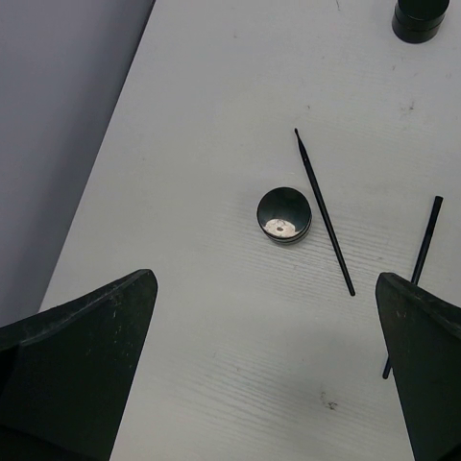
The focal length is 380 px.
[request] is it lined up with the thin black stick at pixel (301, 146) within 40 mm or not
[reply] no
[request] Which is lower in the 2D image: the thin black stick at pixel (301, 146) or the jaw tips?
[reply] the jaw tips
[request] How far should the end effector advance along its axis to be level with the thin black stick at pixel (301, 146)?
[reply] around 8.1 in
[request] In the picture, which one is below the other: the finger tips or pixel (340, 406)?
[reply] pixel (340, 406)
